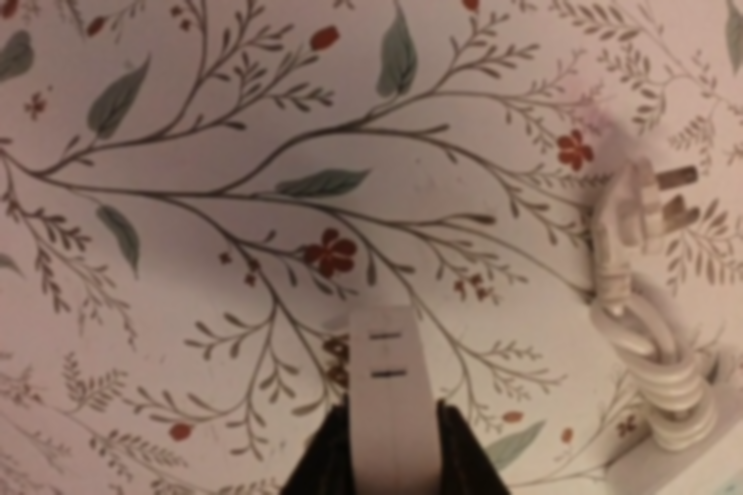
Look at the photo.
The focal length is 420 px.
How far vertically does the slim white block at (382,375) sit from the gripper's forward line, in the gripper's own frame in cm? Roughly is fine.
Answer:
up: 2 centimetres
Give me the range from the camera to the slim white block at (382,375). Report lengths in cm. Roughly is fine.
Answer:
8 centimetres
